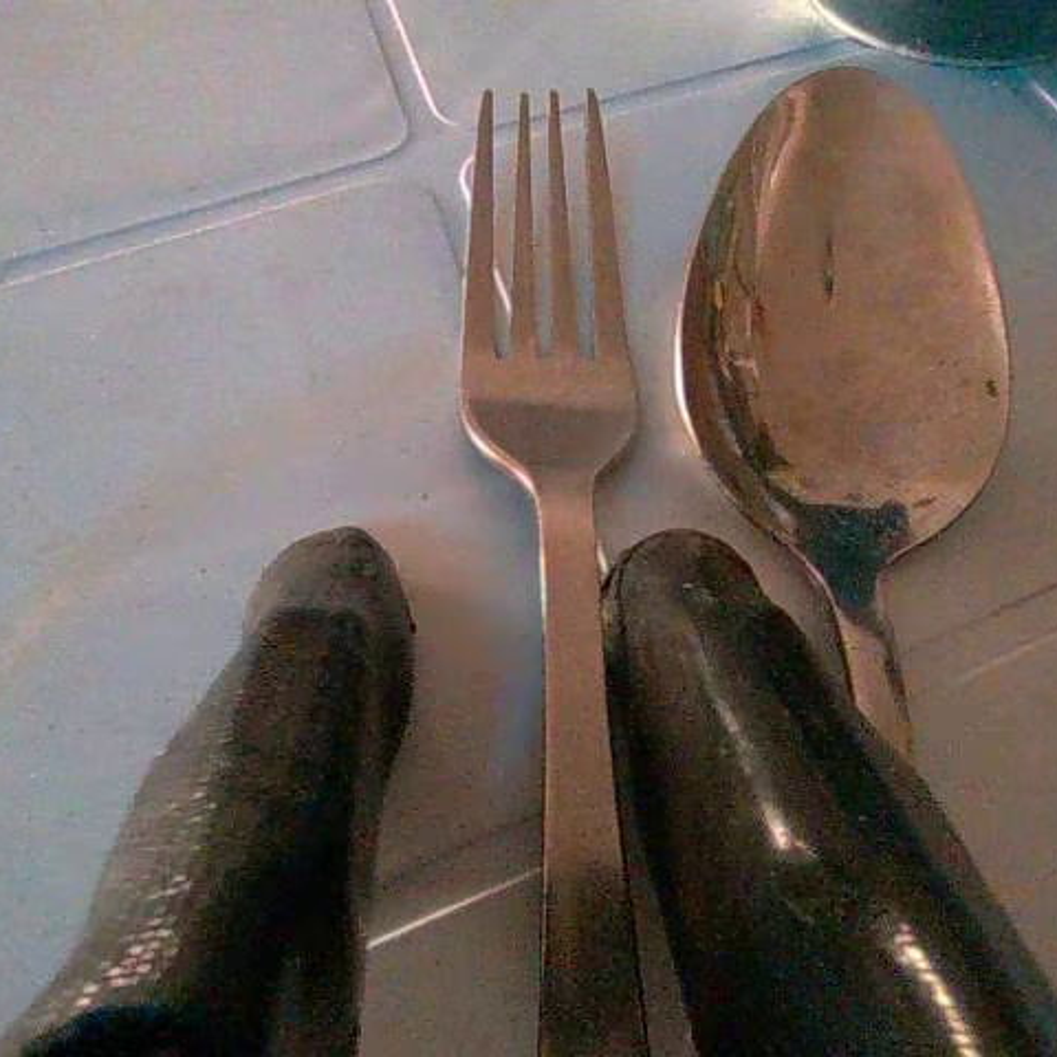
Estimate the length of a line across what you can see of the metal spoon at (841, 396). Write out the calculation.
Real span: about 4.0 cm
Edges: (683, 396), (1009, 396)
Apparent span = 1009 - 683 = 326 px
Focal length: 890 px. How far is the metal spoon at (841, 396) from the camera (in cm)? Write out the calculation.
Distance = focal length * real span / apparent span = 890 * 4.0 / 326 = 10.9 cm
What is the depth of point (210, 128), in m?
0.143
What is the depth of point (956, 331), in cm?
10.9
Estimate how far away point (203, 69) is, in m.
0.152
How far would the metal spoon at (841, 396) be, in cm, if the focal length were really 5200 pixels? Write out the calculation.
Distance = focal length * real span / apparent span = 5200 * 4.0 / 326 = 63.8 cm
